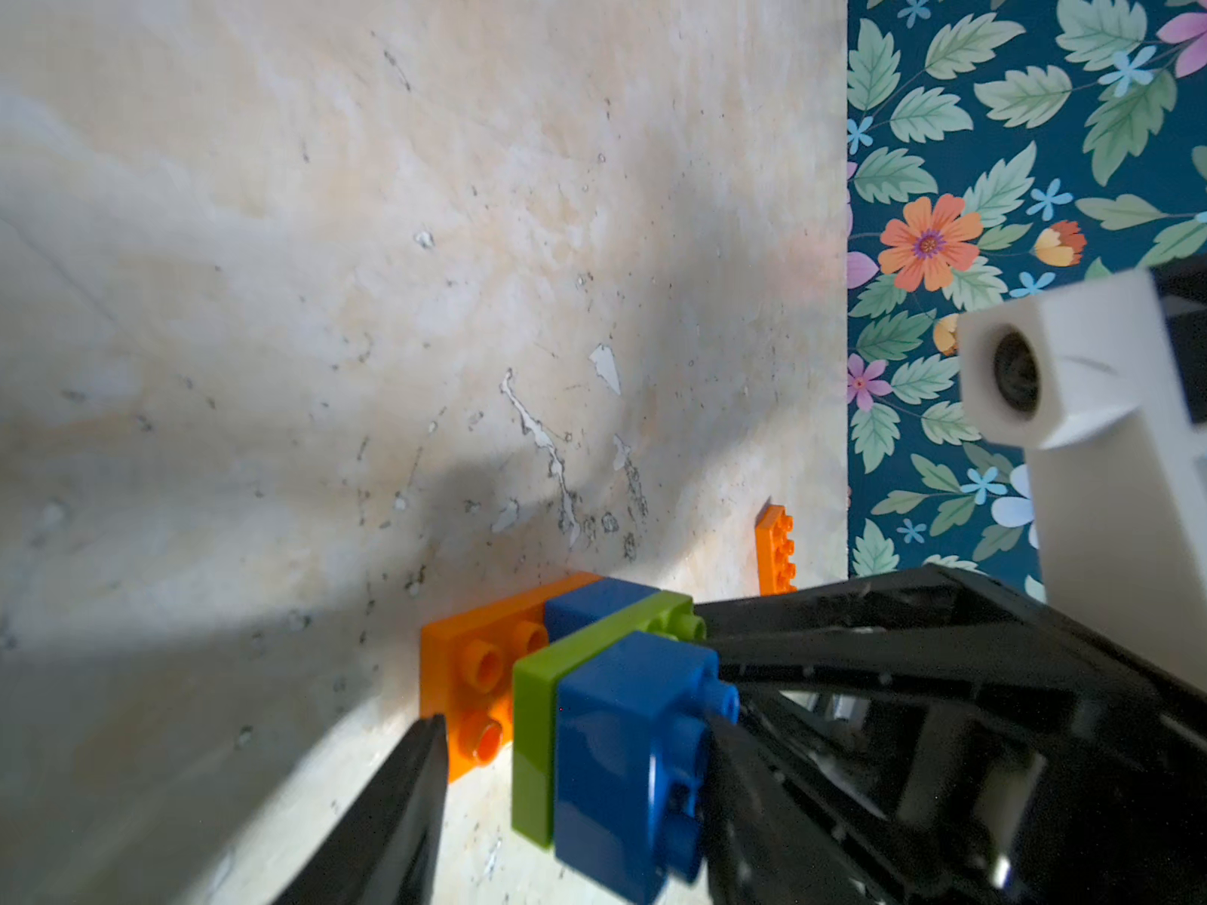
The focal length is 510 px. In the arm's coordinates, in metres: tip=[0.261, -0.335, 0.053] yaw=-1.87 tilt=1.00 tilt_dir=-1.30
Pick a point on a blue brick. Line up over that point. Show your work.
Blue brick: at (634, 702)
Spot straight below the gripper: (577, 742)
Offset right in the picture ≈ -0.005 m, after correcting for the viewing angle (in raw pixels, the point is right of the landing spot)
Offset up in the picture ≈ 0.012 m
Picture right, in the arm's axes = (cos(yaw), sin(yaw)) = (cos(-1.87), sin(-1.87)) = (-0.295, -0.956)
Picture up, in the arm's axes = (-sin(yaw), cos(yaw)) = (0.956, -0.295)
Move = offset right * picture right + offset up * picture up = -0.005 * (-0.295, -0.956) + 0.012 * (0.956, -0.295) = (0.013, 0.001) m
Goal = tip + move = (0.261, -0.335) + (0.013, 0.001) = (0.274, -0.334) m
Distance to move = sqrt(0.013^2 + 0.001^2) = 0.013 m
Lined up before moving (within 0.02 m)? 0.013 < 0.02, so yes
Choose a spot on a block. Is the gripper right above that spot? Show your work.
Block: at (473, 645)
Spot straight below the gripper: (577, 742)
Offset right in the picture ≈ -0.001 m
Offset up in the picture ≈ 0.011 m
Picture right, in the arm's axes = (cos(yaw), sin(yaw)) = (cos(-1.87), sin(-1.87)) = (-0.295, -0.956)
Picture up, in the arm's axes = (-sin(yaw), cos(yaw)) = (0.956, -0.295)
Move = offset right * picture right + offset up * picture up = -0.001 * (-0.295, -0.956) + 0.011 * (0.956, -0.295) = (0.011, -0.002) m
Goal = tip + move = (0.261, -0.335) + (0.011, -0.002) = (0.272, -0.337) m
Distance to move = sqrt(0.011^2 + (-0.002)^2) = 0.011 m
Lined up (within 0.02 m)? 0.011 < 0.02, so yes
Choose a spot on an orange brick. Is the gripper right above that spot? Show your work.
Orange brick: at (775, 526)
Spot straight below the gripper: (577, 742)
Offset right in the picture ≈ 0.242 m
Offset up in the picture ≈ 0.011 m
Picture right, in the arm's axes = (cos(yaw), sin(yaw)) = (cos(-1.87), sin(-1.87)) = (-0.295, -0.956)
Picture up, in the arm's axes = (-sin(yaw), cos(yaw)) = (0.956, -0.295)
Move = offset right * picture right + offset up * picture up = 0.242 * (-0.295, -0.956) + 0.011 * (0.956, -0.295) = (-0.061, -0.235) m
Goal = tip + move = (0.261, -0.335) + (-0.061, -0.235) = (0.200, -0.570) m
Distance to move = sqrt((-0.061)^2 + (-0.235)^2) = 0.243 m
Lined up (within 0.02 m)? 0.243 >= 0.02, so no
